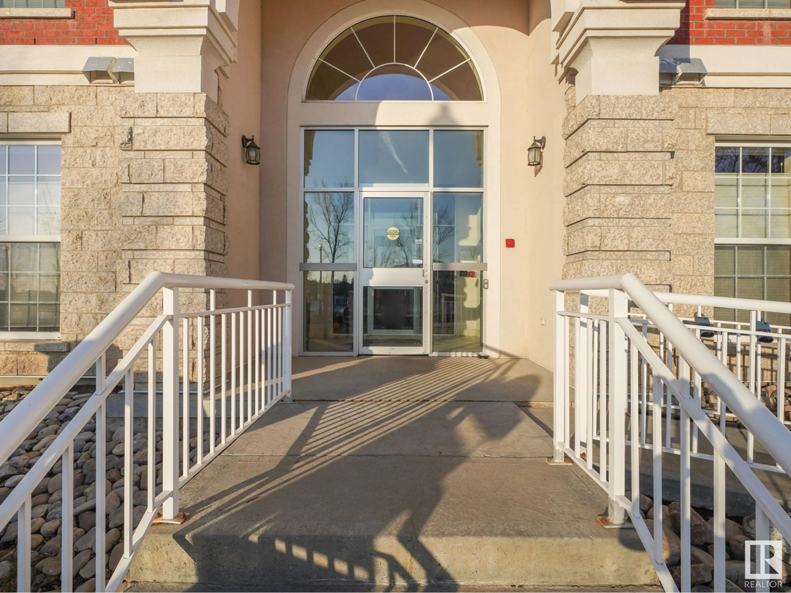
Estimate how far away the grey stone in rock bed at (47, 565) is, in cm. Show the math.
Edges: (34, 566), (61, 566)
Physical span ≈ 11.7 cm
Apparent span = 61 - 34 = 27 px
Focal length ≈ 410 px
Distance = focal length × physical span / apparent span = 410 × 11.7 / 27 = 177.7 cm
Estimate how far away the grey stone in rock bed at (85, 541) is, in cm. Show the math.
Edges: (93, 527), (93, 551)
Physical span ≈ 11.2 cm
Apparent span = 551 - 527 = 24 px
Distance = focal length × physical span / apparent span = 410 × 11.2 / 24 = 191.3 cm
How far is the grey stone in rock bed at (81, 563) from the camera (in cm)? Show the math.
Edges: (92, 551), (73, 573)
Physical span ≈ 13.1 cm
Apparent span = √((92 - 73)² + (573 - 551)²) = 29 px
Distance = focal length × physical span / apparent span = 410 × 13.1 / 29 = 185.2 cm
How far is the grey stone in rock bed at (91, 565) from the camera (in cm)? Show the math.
Edges: (81, 577), (108, 554)
Physical span ≈ 15.1 cm
Apparent span = √((108 - 81)² + (577 - 554)²) = 35 px
Distance = focal length × physical span / apparent span = 410 × 15.1 / 35 = 176.9 cm
